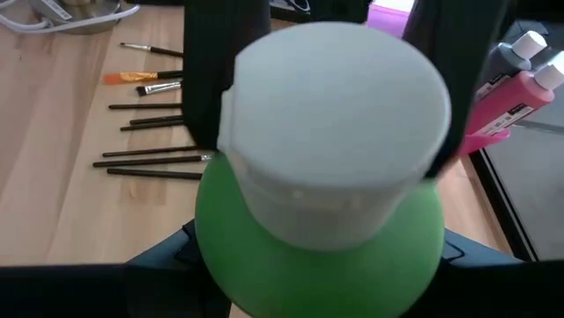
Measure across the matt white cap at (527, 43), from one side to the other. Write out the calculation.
True span ≈ 2.7 cm
Opposite edges: (522, 36), (536, 54)
Span in the image = √((536 - 522)² + (54 - 36)²) = 23 px
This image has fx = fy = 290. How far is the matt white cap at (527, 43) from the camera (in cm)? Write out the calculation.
Depth = focal length × true span / span in the image = 290 × 2.7 / 23 = 34.0 cm
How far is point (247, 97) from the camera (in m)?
0.049
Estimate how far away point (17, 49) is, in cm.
31.7
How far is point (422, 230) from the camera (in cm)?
6.4
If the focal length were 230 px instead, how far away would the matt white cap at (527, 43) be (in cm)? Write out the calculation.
Depth = focal length × true span / span in the image = 230 × 2.7 / 23 = 27.0 cm
